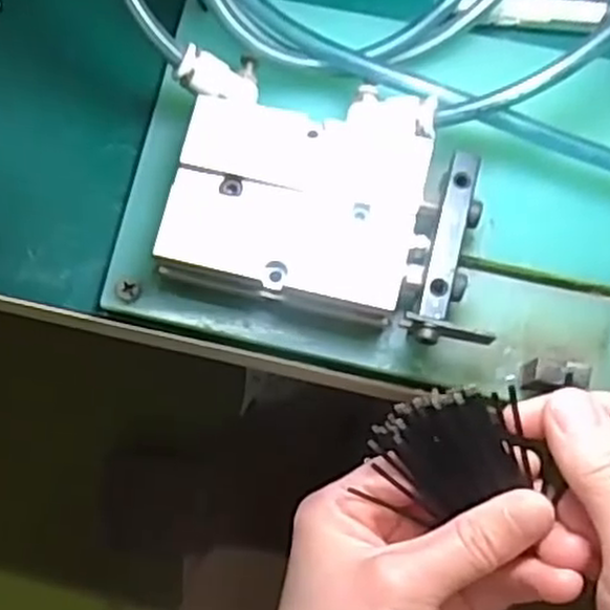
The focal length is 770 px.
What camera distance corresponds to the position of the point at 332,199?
0.798ft

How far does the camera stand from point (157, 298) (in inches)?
9.84

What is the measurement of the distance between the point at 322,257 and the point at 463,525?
92mm

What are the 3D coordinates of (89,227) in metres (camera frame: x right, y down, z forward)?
(-0.074, -0.026, 0.263)

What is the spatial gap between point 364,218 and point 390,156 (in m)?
0.021

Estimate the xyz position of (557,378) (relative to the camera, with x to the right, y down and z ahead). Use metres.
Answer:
(0.072, 0.022, 0.232)

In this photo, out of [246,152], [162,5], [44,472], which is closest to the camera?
[246,152]

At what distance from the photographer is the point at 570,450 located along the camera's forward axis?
8.66 inches

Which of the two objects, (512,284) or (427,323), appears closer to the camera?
(427,323)

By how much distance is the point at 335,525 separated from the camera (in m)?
0.249

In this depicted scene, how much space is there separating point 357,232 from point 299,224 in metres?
0.018

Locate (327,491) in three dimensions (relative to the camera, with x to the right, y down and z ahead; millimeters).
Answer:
(7, 63, 258)

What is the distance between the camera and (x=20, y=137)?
0.277 meters

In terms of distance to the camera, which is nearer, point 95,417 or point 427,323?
point 427,323

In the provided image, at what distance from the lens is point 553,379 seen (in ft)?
0.762

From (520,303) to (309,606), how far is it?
116mm

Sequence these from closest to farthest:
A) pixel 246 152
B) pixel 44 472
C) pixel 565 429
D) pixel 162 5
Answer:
pixel 565 429 → pixel 246 152 → pixel 162 5 → pixel 44 472

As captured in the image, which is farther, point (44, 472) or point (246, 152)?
point (44, 472)

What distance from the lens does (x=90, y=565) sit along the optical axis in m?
0.936

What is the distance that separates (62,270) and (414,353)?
120 mm

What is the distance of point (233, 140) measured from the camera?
247mm

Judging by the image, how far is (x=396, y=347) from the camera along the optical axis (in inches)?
9.86

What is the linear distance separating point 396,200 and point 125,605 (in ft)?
2.807
